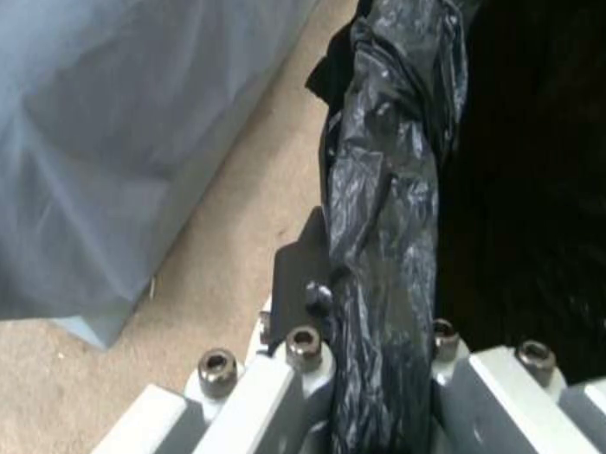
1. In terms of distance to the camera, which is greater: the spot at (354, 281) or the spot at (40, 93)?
spot at (40, 93)
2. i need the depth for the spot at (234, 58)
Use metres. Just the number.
0.506
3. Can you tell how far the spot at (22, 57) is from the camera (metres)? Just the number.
0.307
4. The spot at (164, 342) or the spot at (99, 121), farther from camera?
spot at (164, 342)
